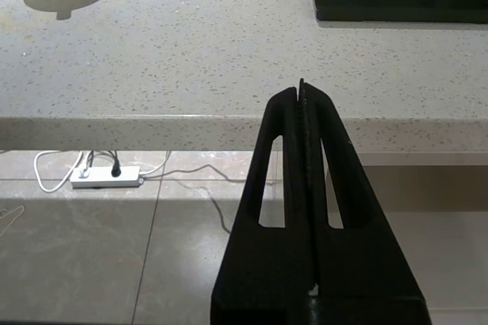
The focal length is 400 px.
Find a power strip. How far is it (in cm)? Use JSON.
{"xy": [92, 178], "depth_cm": 127.7}
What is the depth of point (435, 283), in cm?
61.2
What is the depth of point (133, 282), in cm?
106.5
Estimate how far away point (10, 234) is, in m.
1.158
